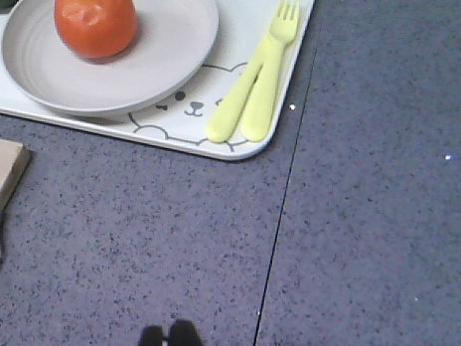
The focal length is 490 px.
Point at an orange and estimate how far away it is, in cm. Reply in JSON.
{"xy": [95, 29], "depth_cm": 41.8}
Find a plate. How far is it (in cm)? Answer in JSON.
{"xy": [173, 42], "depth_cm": 46.6}
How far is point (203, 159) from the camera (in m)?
0.40
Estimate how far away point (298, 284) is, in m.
0.34
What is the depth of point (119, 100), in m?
0.44
